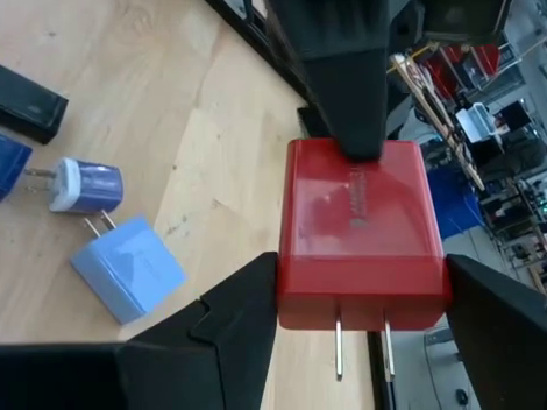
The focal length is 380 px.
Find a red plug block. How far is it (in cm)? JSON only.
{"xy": [361, 271], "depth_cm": 9.4}
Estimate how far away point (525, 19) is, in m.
4.968
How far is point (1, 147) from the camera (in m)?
0.213
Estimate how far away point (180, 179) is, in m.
0.336
